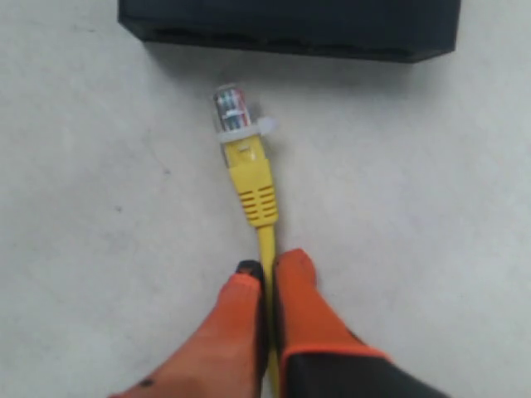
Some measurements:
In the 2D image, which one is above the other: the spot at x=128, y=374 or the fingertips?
the fingertips
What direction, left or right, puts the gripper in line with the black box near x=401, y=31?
right
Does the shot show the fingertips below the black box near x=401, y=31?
yes
